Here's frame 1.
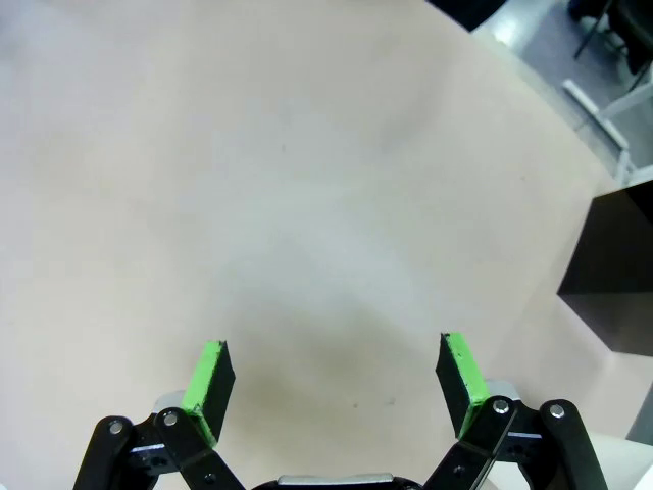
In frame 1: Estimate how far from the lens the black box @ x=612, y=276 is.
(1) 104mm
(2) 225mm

2

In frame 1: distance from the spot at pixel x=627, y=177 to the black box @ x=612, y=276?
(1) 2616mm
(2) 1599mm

2

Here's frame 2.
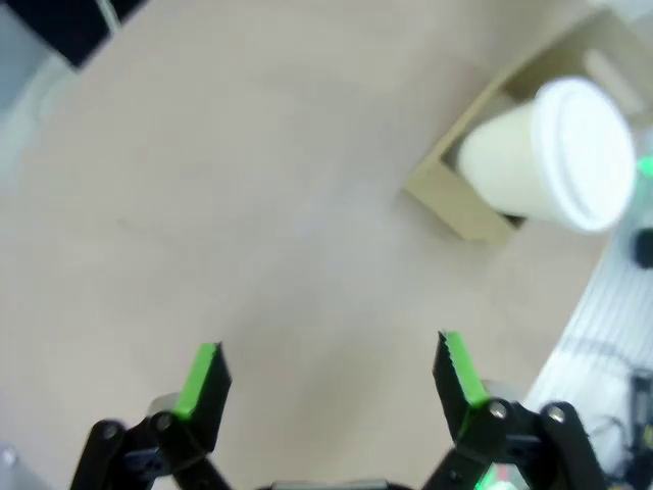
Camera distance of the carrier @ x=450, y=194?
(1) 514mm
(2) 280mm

2

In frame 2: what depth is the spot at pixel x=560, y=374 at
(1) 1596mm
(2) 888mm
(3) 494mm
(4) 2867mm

3

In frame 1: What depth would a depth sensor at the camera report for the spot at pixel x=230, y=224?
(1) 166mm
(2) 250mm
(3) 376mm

2

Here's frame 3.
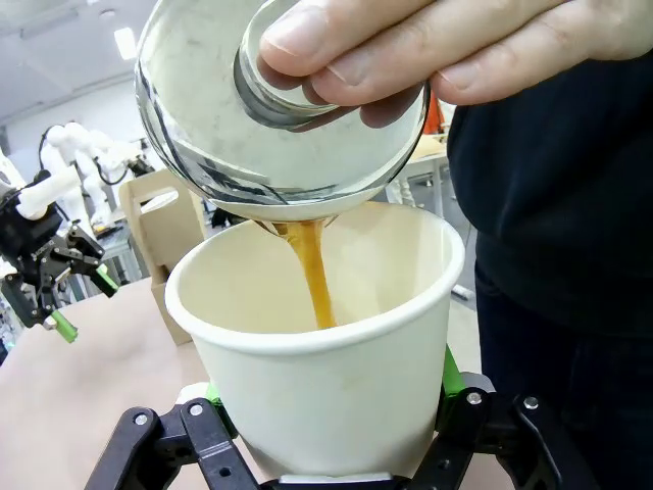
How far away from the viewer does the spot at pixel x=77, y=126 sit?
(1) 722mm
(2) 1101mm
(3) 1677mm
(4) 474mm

3

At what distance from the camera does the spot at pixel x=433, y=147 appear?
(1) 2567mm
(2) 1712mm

2

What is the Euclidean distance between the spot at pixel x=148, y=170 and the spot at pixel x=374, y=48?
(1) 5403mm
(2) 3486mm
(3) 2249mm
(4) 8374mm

3

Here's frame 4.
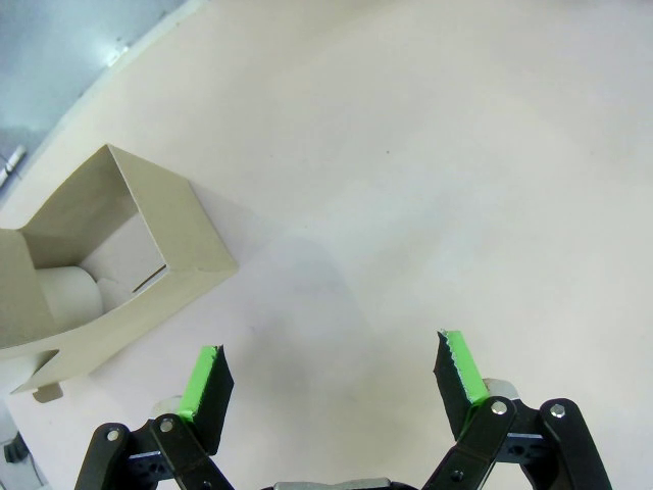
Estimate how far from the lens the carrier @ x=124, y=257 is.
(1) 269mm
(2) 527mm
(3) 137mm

1

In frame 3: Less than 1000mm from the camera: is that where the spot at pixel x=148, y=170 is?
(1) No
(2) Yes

1

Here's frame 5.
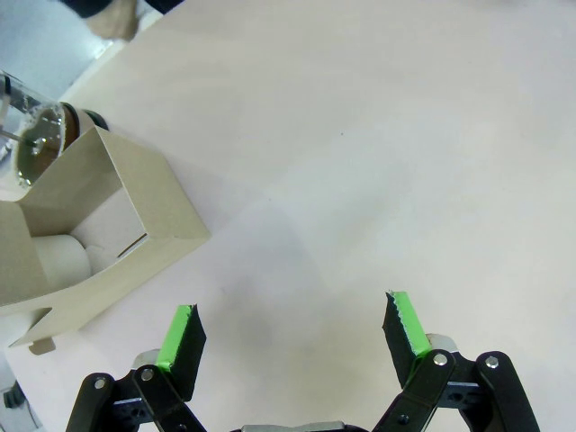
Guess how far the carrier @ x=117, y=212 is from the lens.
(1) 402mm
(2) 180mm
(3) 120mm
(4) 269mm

4

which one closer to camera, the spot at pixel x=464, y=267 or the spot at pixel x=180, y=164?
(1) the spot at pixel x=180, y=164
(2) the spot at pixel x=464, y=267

2

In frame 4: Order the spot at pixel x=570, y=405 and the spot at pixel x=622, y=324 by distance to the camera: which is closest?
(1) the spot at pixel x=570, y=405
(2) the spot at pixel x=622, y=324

1

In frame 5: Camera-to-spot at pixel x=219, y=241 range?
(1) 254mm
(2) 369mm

1

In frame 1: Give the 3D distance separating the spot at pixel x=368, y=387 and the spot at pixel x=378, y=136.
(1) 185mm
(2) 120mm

1

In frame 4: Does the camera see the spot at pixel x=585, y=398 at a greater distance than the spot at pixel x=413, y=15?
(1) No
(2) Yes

1

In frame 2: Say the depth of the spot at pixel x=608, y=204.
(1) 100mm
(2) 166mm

2

